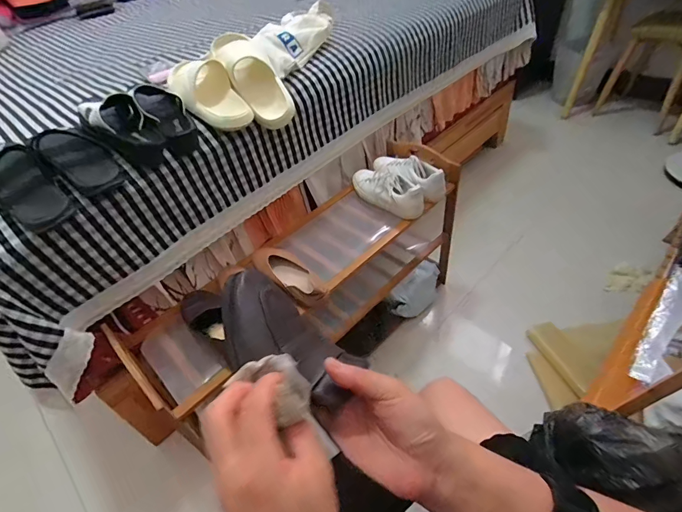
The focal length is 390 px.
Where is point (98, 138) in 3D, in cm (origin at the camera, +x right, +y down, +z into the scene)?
(-43.8, -21.2, 69.9)

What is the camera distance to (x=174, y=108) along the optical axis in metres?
0.78

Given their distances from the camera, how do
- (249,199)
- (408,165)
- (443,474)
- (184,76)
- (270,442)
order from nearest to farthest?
(270,442), (443,474), (184,76), (249,199), (408,165)

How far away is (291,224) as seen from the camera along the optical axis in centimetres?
106.3

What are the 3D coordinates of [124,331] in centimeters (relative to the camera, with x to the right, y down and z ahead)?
(-46.8, 16.3, 83.6)

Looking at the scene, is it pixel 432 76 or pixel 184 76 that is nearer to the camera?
pixel 184 76

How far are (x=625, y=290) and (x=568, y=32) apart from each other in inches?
59.92

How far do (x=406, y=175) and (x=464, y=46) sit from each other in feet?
2.01

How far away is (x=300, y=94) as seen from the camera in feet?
3.06

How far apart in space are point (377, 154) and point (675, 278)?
0.82 metres

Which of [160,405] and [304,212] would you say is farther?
[304,212]

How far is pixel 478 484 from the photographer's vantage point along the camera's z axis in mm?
283

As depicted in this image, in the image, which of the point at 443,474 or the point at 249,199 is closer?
the point at 443,474

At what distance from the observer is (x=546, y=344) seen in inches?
44.98

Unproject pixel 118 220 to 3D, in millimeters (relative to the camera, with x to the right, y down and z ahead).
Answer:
(-419, -67, 729)

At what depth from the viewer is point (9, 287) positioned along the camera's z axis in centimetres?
63.9

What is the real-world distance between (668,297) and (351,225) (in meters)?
0.75

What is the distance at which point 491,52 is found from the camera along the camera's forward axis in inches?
56.32

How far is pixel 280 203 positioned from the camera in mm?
1010

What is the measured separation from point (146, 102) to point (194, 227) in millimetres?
264

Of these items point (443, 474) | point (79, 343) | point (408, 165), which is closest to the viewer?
point (443, 474)

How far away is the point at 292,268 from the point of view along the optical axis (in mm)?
866

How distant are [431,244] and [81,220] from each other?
0.94 meters
